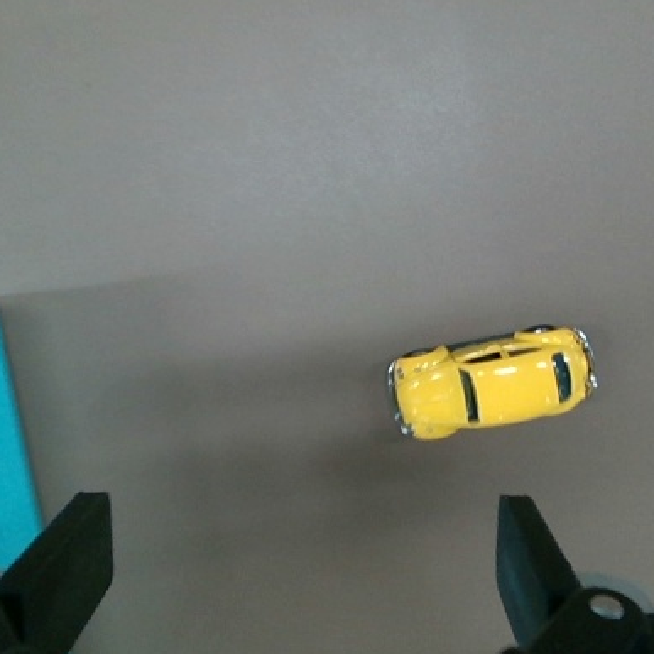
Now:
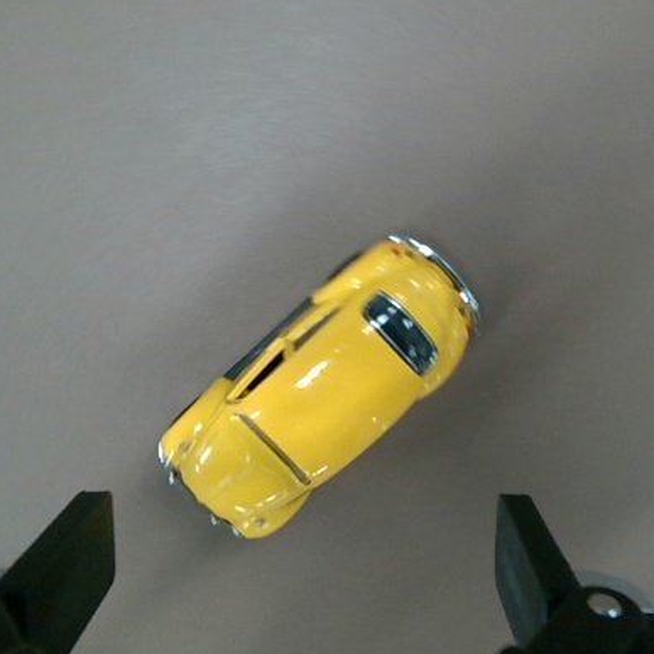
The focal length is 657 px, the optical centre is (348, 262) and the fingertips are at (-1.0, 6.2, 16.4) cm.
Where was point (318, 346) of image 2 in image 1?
[519, 360]
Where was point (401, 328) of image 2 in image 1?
[562, 374]
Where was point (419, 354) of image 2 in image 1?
[563, 391]
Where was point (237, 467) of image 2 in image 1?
[444, 393]
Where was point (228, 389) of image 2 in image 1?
[453, 354]
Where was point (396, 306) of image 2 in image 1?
[565, 362]
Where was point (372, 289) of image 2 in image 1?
[558, 348]
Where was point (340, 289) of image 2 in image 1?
[536, 339]
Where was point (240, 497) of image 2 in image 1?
[433, 412]
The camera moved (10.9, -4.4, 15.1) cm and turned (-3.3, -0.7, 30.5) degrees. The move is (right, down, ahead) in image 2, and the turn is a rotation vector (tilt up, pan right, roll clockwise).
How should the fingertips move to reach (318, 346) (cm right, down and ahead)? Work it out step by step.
Match in image 1: (519, 360)
Lens distortion: small
Without the rotation = (519, 360) rotated by (3.3, 0.7, -30.5) degrees = (543, 221)
Disparity in x = 543 − 318 = 225 px
Pixels from centre = 543 − 348 = 195 px
Depth = (focal length × move right − pixels from centre × move ahead) ÷ disparity = (657 × 10.9 − 195 × 15.1) ÷ 225 = (7161.3 − 2944.5) ÷ 225 = 4216.8 ÷ 225 = 18.7 cm
Right of the camera = (x − centre x) × depth ÷ focal length = (318 − 348) × 18.7 ÷ 657 = -0.9 cm
Down from the camera = (y − centre y) × depth ÷ focal length = (346 − 262) × 18.7 ÷ 657 = 2.4 cm
Offset = (right, down, depth) − fingertips = (-0.9, 2.4, 18.7) − (-1.0, 6.2, 16.4) = (0.1, -3.8, 2.3) cm
Between the fingers? no
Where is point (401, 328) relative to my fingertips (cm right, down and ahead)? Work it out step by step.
Match in image 1: (562, 374)
Lens distortion: small
Without the rotation = (562, 374) rotated by (3.3, 0.7, -30.5) degrees = (587, 212)
Disparity in x = 587 − 401 = 186 px
Pixels from centre = 587 − 348 = 239 px
Depth = (focal length × move right − pixels from centre × move ahead) ÷ disparity = (657 × 10.9 − 239 × 15.1) ÷ 186 = (7161.3 − 3608.9) ÷ 186 = 3552.4 ÷ 186 = 19.1 cm
Right of the camera = (x − centre x) × depth ÷ focal length = (401 − 348) × 19.1 ÷ 657 = 1.5 cm
Down from the camera = (y − centre y) × depth ÷ focal length = (328 − 262) × 19.1 ÷ 657 = 1.9 cm
Offset = (right, down, depth) − fingertips = (1.5, 1.9, 19.1) − (-1.0, 6.2, 16.4) = (2.5, -4.3, 2.7) cm
Between the fingers? no
